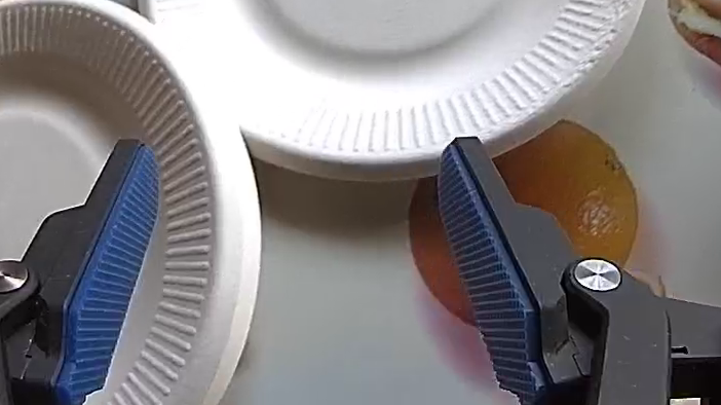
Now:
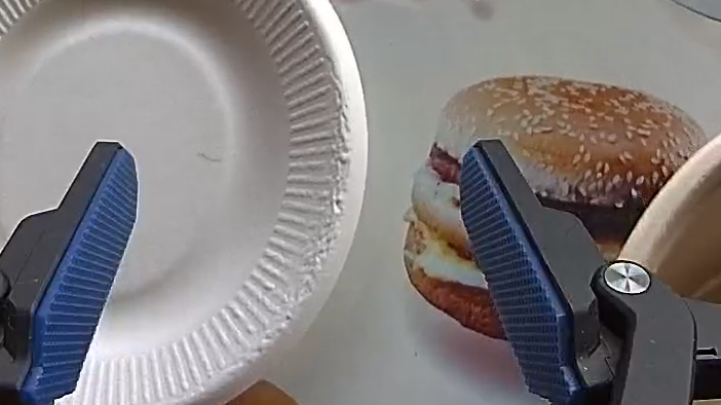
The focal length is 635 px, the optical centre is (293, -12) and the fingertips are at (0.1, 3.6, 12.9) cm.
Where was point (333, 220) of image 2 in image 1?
out of view
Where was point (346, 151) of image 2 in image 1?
out of view
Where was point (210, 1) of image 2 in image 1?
out of view
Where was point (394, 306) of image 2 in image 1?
[670, 53]
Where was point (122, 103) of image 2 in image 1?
out of view
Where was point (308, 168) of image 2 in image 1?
out of view
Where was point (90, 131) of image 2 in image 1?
out of view
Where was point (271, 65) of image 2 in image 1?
out of view
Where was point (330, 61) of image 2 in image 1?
out of view
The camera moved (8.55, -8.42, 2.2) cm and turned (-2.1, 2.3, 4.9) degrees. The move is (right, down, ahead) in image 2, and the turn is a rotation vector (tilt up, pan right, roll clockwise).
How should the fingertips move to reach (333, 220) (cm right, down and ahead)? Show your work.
Same point in image 1: out of view, so can't triangulate
Depth by eye ≈ 15.4 cm
Right of the camera ≈ 1.0 cm
Down from the camera ≈ 5.9 cm
From the fingertips = (right, down, depth) − fingertips = (1.0, 5.9, 15.4) − (0.1, 3.6, 12.9) = (0.9, 2.3, 2.5) cm
Would closing now pinch that exact spot? no
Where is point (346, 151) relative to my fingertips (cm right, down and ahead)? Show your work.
Same point in image 1: out of view, so can't triangulate
Depth by eye ≈ 16.2 cm
Right of the camera = (x − centre x) × depth ÷ focal length = (346 − 293) × 16.2 ÷ 635 = 1.4 cm
Down from the camera = (y − centre y) × depth ÷ focal length = (151 − (-12)) × 16.2 ÷ 635 = 4.2 cm
From the fingertips = (right, down, depth) − fingertips = (1.4, 4.2, 16.2) − (0.1, 3.6, 12.9) = (1.3, 0.6, 3.3) cm
Would closing now pinch that exact spot? no
